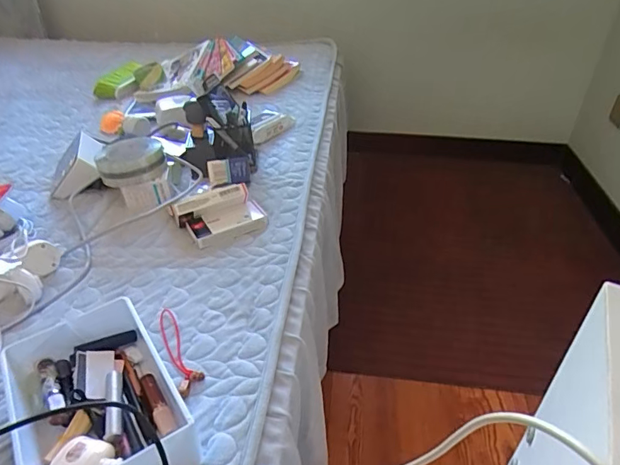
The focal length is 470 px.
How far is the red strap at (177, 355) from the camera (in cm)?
58.2
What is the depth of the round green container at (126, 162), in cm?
87.7
